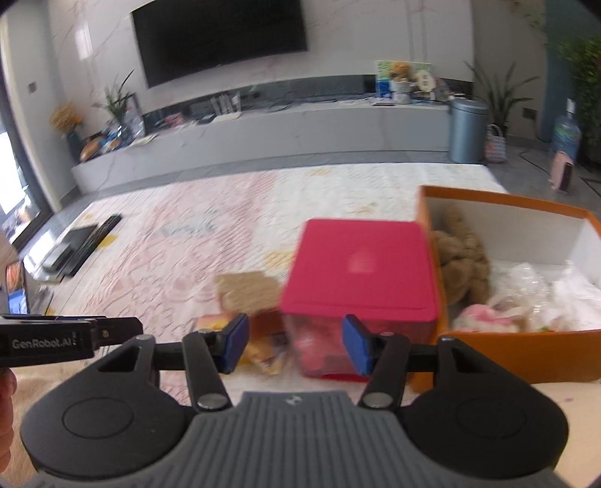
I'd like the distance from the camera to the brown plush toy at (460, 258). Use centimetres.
25.9 centimetres

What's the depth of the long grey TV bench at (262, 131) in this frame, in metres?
1.687 metres

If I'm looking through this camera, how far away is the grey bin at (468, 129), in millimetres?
1302 millimetres

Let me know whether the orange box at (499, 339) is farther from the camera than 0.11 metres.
Yes

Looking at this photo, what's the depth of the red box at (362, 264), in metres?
0.223 metres

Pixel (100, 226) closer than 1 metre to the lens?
Yes

